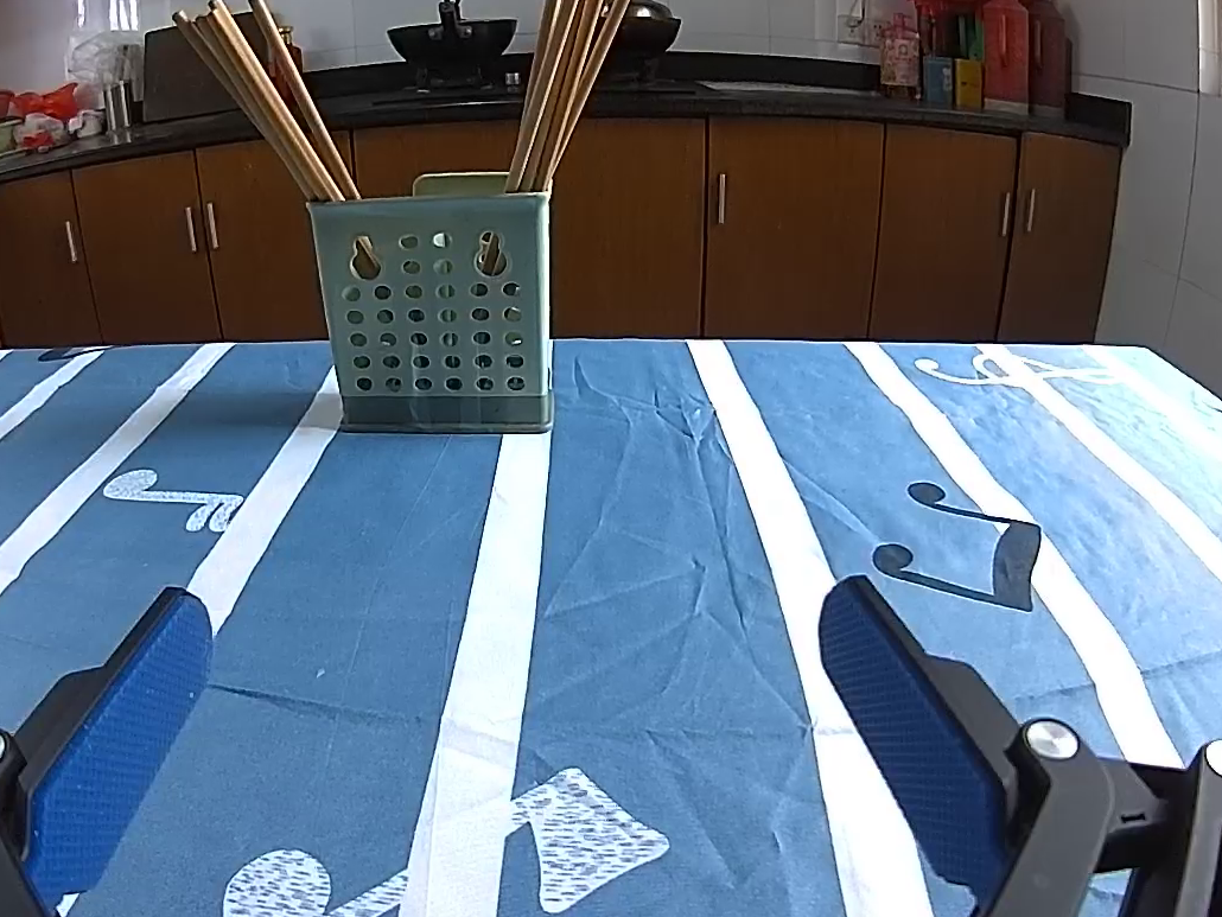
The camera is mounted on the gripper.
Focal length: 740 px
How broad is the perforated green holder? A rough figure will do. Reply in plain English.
My estimate is 5 inches.
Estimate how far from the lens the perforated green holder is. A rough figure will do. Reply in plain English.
The depth is 15 inches.
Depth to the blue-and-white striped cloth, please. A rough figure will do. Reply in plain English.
Its depth is about 8 inches.
